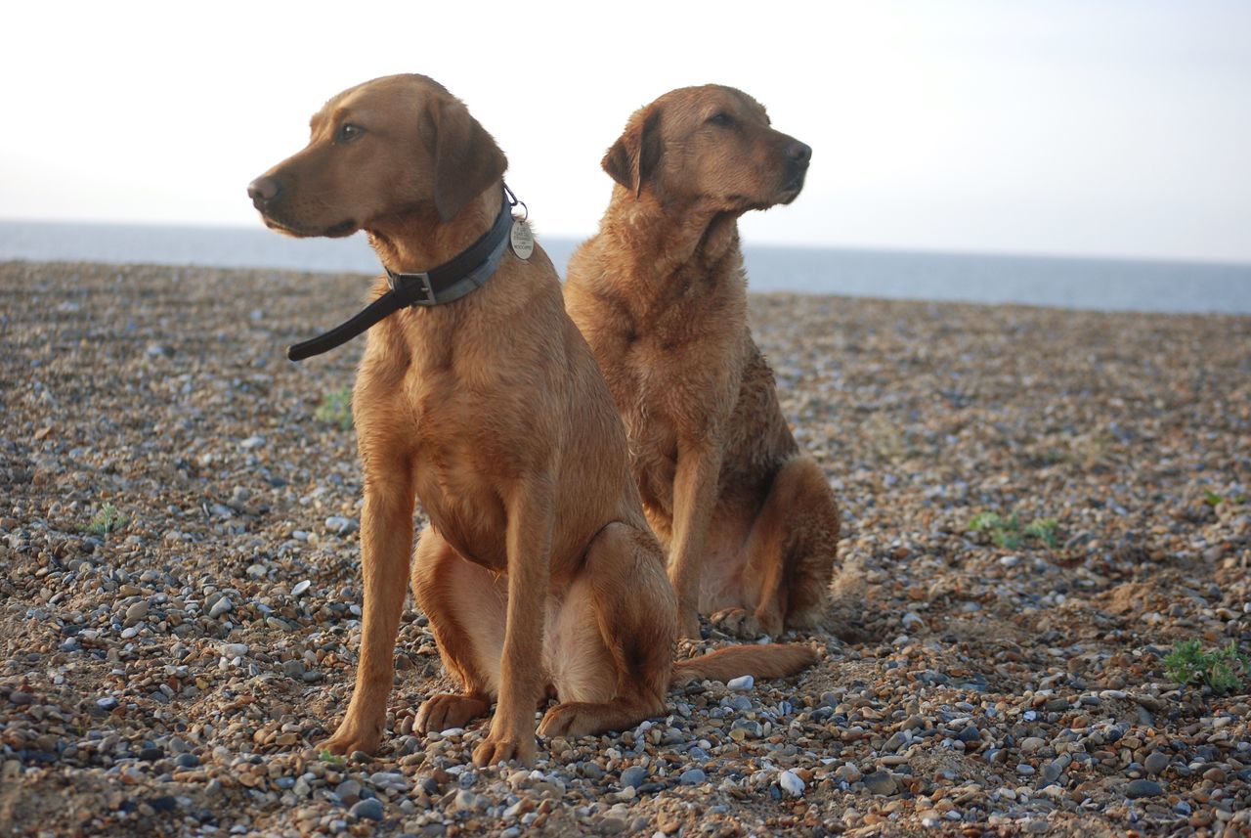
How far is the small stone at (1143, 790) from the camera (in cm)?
367.0
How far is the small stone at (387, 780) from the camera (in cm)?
337.5
